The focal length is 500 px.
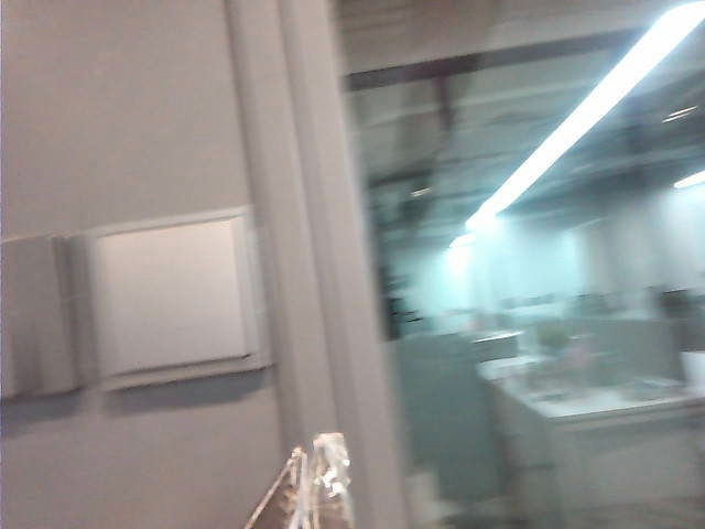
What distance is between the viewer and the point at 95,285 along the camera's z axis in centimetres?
28.3

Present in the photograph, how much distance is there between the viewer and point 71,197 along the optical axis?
0.985 feet

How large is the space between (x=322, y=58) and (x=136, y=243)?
15.0 centimetres

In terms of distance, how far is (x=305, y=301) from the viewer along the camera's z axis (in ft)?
0.93

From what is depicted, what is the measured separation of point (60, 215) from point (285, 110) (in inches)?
5.82

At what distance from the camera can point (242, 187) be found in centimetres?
29.6

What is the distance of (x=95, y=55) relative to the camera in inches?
12.20

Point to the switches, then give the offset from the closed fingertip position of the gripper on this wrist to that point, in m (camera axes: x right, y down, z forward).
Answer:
(171, 297), offset (-0.094, -0.018, 0.180)

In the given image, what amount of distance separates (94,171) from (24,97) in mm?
67

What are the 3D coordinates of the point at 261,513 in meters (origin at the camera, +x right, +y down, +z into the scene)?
(-0.015, 0.038, 0.076)

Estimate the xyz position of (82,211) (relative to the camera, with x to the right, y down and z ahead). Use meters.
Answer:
(-0.164, -0.031, 0.299)

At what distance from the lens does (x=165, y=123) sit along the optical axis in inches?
11.94

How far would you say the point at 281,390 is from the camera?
0.28 m

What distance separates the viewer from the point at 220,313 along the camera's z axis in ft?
0.90

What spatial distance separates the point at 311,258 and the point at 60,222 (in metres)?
0.15
